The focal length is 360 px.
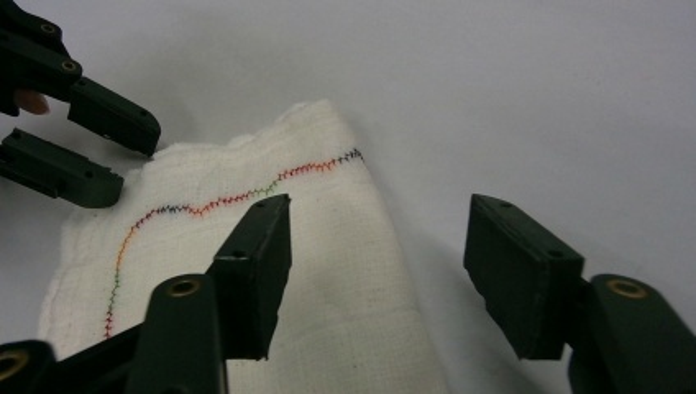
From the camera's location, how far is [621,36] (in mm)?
160

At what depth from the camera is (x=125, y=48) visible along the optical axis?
0.844ft

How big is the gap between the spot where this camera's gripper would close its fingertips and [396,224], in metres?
0.025

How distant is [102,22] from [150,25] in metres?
0.058

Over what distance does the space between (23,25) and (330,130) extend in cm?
14.8

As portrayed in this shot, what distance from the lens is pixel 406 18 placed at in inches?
7.95

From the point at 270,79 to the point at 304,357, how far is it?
149mm

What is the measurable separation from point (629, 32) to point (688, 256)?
110mm

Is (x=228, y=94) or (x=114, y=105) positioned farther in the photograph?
(x=228, y=94)

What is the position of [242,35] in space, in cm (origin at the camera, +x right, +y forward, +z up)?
(-6.8, 23.1, 10.5)

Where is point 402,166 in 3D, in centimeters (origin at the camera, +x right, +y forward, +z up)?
(2.3, 14.8, 1.2)

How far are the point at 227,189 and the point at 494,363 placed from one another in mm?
112

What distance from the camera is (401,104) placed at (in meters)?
0.167

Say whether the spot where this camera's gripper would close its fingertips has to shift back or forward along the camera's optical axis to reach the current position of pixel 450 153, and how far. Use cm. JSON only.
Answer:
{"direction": "forward", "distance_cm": 3.4}

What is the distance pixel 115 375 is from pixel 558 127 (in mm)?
160

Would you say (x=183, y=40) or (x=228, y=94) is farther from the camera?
(x=183, y=40)

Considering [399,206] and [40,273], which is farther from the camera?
[40,273]

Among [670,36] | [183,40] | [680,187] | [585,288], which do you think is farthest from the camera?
[183,40]

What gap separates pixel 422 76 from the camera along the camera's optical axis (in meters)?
0.174

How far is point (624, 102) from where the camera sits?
5.57 inches

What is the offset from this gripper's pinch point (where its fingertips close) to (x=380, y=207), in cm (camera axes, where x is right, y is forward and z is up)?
(0.3, 1.4, 0.3)

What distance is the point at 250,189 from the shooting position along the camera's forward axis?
0.141 m

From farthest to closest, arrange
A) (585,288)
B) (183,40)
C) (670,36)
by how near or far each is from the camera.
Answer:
(183,40) > (670,36) > (585,288)

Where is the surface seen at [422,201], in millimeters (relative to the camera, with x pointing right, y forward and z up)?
(29, 138, -2)

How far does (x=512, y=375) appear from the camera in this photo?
0.102 m

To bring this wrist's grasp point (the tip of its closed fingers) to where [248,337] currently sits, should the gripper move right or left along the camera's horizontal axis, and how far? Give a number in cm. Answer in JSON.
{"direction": "left", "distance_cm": 2.8}

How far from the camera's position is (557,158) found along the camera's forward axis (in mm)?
134
